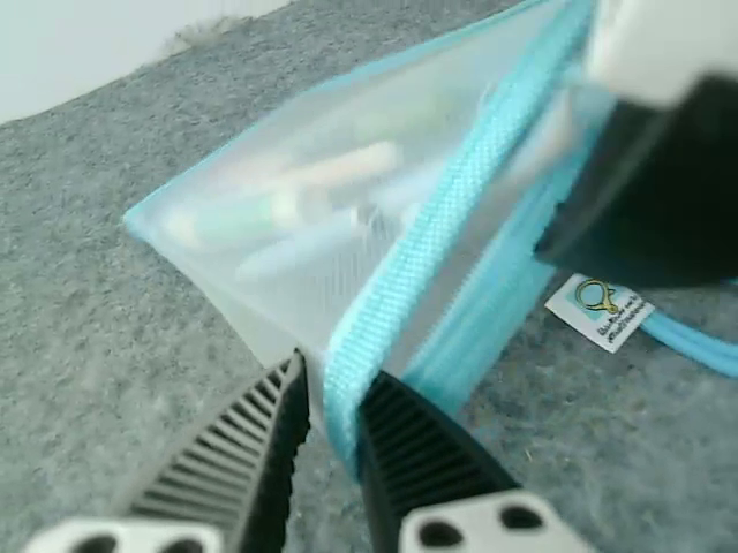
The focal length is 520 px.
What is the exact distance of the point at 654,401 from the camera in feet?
0.575

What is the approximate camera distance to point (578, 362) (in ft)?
0.616

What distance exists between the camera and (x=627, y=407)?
0.176 m

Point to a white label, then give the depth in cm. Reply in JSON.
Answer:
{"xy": [600, 309], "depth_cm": 19.1}

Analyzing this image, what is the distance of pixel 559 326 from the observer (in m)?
0.197

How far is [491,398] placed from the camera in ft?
0.617

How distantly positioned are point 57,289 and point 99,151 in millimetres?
105

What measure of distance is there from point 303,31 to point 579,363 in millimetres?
299

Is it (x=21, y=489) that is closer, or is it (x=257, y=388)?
(x=257, y=388)

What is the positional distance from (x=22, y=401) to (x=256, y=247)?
0.124 metres

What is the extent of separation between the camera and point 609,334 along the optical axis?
188 millimetres

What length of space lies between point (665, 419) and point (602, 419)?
2.0cm

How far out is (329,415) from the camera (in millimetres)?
106

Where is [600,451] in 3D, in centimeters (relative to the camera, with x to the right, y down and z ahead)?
(7.6, 5.6, 17.1)

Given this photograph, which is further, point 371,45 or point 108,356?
point 371,45

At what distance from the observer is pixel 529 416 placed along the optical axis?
0.596ft

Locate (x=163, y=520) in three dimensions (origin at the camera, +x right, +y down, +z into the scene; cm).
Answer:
(-2.9, 3.4, 7.4)

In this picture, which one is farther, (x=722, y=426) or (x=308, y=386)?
(x=722, y=426)
